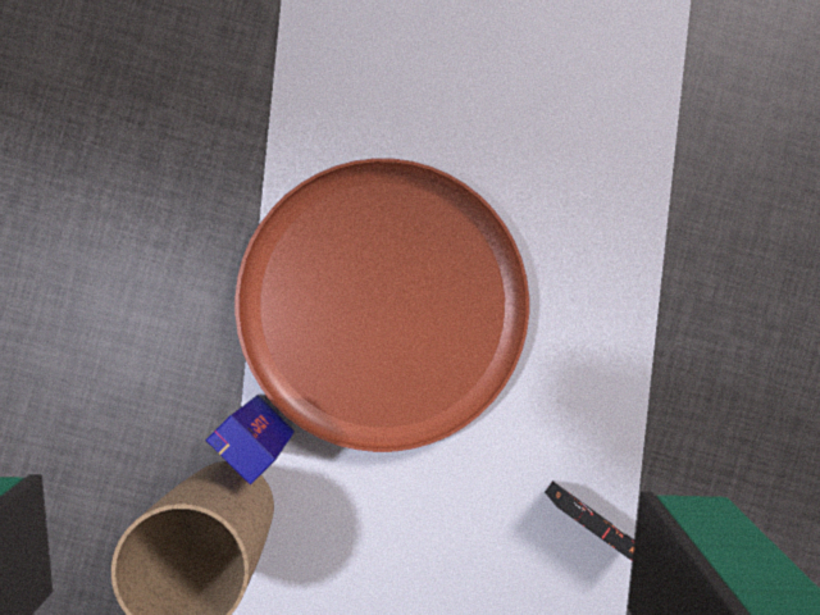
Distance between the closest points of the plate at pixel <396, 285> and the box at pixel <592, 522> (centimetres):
6
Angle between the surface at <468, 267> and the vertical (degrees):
90
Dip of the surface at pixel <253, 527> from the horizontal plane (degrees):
89
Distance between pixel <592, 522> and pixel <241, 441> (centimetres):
19
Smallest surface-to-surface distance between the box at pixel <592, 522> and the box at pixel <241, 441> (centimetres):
14
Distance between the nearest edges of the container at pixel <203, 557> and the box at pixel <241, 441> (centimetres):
1
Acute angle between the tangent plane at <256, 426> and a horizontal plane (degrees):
90
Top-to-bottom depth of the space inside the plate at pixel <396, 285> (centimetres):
1
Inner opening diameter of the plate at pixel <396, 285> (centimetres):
16
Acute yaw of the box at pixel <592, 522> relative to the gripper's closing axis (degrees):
34
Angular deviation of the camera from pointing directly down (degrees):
3
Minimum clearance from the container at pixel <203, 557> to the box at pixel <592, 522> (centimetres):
15
